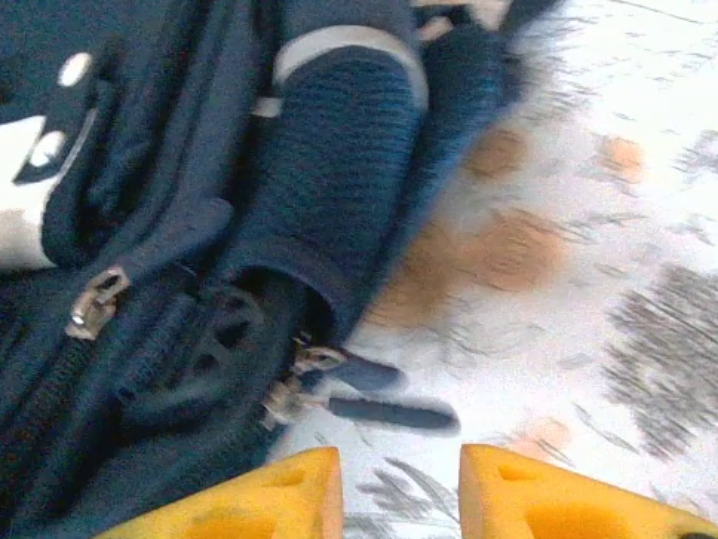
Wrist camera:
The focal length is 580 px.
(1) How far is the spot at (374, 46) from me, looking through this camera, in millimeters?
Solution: The depth is 162 mm.
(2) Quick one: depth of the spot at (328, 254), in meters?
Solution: 0.151 m from the camera.
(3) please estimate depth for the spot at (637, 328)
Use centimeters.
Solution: Somewhere near 17.8 cm.
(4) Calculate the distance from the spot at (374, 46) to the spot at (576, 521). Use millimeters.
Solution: Best guess: 134 mm.
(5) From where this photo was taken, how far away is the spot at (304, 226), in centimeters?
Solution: Somewhere near 15.1 cm.
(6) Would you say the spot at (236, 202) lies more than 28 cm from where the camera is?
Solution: no
